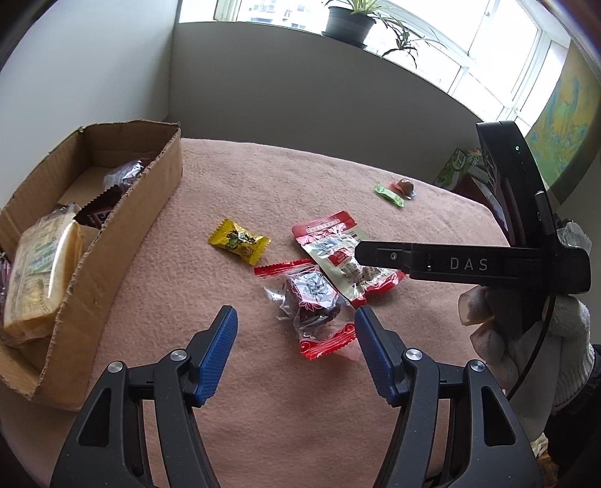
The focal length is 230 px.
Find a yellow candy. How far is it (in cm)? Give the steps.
Position in the image: (240, 242)
Endpoints: (232, 253), (245, 228)
Apparent span = sqrt((245 - 232)^2 + (253 - 228)^2) = 28 px
Physical span ≈ 2.4 cm
Depth = focal length * physical span / apparent span = 230 * 2.4 / 28 = 19.7 cm
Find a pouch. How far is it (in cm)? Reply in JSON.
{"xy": [338, 255], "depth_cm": 19.7}
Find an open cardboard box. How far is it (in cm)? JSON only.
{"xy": [124, 233], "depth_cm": 12.8}
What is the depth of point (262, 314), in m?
0.161
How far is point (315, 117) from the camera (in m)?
0.643
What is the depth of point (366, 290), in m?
0.187
